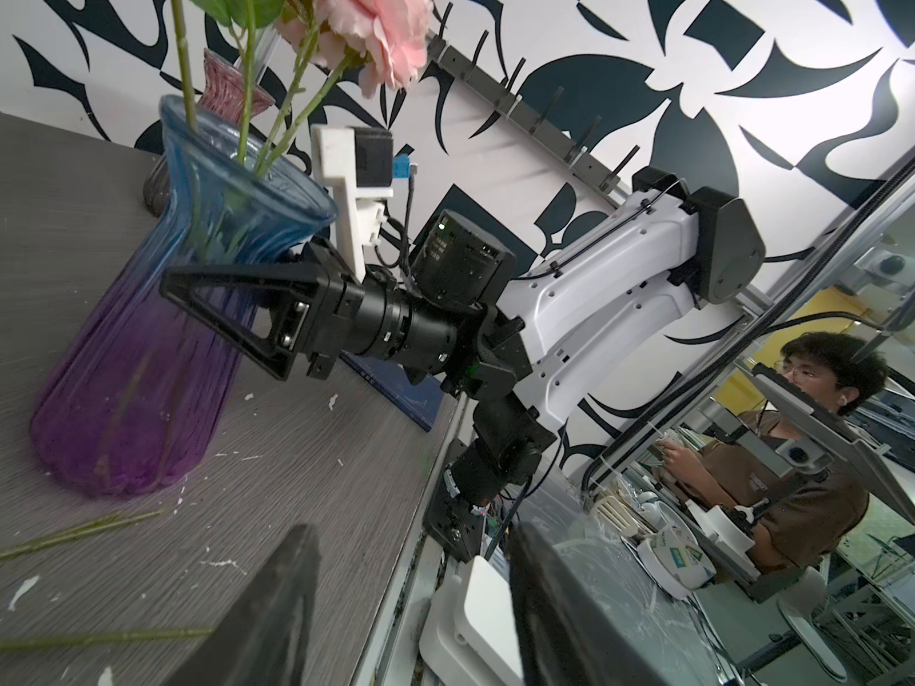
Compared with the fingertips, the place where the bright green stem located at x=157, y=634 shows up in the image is lower.
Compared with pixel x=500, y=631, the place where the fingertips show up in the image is higher.
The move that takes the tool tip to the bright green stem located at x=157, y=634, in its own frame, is 13.8 cm left, 14.9 cm down and 5.8 cm forward.
